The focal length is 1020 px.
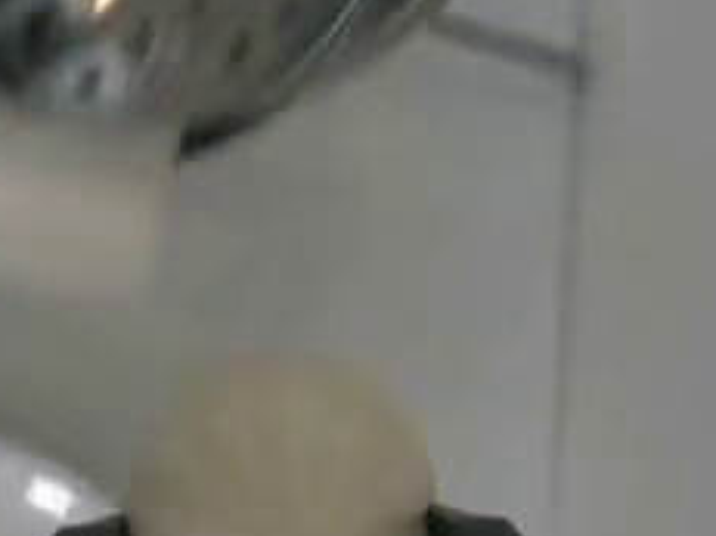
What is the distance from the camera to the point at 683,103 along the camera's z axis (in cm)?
61.3

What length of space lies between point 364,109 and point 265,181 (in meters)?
0.069

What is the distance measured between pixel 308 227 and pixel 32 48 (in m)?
0.222

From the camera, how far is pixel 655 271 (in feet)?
1.945

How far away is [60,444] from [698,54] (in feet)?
1.390

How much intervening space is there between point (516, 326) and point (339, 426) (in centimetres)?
33.7

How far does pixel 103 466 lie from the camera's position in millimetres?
452

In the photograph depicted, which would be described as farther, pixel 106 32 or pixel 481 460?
pixel 481 460

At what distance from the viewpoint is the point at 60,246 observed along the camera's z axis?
0.847 ft

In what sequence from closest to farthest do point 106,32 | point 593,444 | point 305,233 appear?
1. point 106,32
2. point 305,233
3. point 593,444

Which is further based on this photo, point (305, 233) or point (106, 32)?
point (305, 233)

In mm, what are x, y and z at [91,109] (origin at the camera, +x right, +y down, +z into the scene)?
(-84, -50, 316)

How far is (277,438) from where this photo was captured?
0.237 metres

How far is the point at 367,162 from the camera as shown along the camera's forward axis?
53.1cm

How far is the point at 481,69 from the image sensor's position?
0.569 m

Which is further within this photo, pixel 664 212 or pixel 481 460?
pixel 664 212

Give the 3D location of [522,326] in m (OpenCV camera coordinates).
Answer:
(0.087, 0.032, 0.568)

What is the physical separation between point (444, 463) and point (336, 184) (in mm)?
155

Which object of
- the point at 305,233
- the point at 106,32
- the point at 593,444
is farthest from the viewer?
the point at 593,444

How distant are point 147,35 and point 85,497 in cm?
20.7

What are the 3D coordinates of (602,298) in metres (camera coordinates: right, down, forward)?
(0.133, 0.018, 0.583)

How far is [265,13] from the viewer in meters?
0.347

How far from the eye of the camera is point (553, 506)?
0.566m
